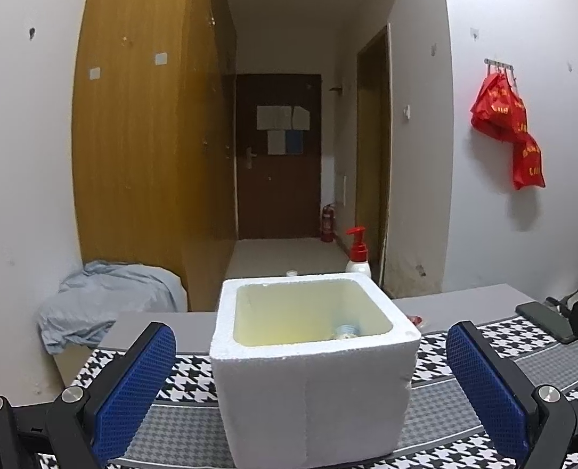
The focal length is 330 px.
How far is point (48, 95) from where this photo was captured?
1.067 metres

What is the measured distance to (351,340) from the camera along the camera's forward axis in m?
0.258

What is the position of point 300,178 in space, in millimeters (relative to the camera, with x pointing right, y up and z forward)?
(141, 688, 3969)

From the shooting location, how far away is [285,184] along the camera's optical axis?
397.7 cm

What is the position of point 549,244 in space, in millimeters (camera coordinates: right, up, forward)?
(1552, -66, 1510)

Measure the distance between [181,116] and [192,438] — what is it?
4.608 feet

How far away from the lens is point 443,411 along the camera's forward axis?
346 mm

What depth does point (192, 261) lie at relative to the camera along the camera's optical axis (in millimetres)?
1706

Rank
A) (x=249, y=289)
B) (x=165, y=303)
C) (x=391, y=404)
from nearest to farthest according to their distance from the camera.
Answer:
(x=391, y=404) → (x=249, y=289) → (x=165, y=303)

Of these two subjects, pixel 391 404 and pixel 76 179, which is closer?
pixel 391 404

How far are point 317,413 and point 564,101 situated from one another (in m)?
2.144

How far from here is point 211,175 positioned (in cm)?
233.6

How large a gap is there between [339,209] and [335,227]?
0.927 ft

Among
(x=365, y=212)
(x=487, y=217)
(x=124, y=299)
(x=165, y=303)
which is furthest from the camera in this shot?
(x=365, y=212)

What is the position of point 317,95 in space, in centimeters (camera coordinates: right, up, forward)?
(33.5, 169.3, 373.9)

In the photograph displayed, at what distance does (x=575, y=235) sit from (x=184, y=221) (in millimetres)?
2353

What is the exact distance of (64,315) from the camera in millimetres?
1040

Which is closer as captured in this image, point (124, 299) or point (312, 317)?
point (312, 317)

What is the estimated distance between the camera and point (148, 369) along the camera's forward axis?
92 mm

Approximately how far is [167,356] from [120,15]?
1752 mm

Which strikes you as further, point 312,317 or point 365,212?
point 365,212

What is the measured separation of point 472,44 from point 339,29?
2528 millimetres

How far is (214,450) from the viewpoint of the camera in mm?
308
